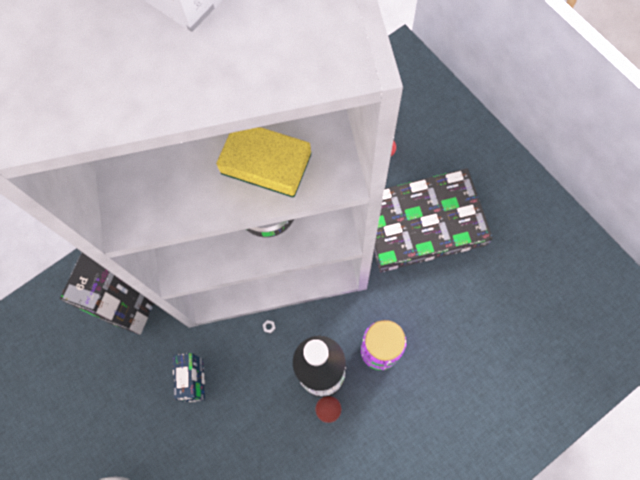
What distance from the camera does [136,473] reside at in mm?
1016

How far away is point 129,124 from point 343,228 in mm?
469

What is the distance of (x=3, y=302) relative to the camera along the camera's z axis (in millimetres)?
1112

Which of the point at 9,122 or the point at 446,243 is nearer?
the point at 9,122

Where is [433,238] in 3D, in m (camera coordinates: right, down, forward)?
(0.199, -0.003, 1.077)

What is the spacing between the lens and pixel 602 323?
1.066 m

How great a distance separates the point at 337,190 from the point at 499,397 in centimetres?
56.0

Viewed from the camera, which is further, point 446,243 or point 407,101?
point 407,101

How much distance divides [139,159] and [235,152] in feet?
0.383

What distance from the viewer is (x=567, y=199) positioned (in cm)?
113.7

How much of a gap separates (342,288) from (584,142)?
49.3 cm

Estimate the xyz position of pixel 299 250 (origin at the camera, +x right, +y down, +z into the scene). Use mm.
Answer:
(-29, 15, 879)

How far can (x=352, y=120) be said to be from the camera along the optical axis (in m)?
0.668

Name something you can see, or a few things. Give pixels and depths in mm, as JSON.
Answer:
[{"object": "sponge", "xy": [265, 159], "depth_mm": 654}, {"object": "jar", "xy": [383, 345], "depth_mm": 938}]

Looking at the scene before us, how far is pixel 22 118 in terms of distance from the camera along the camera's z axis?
0.462 m

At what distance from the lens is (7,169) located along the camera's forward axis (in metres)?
0.453

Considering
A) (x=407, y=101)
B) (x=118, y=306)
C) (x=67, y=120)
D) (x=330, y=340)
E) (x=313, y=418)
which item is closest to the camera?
(x=67, y=120)

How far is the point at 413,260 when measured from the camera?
1.082 meters
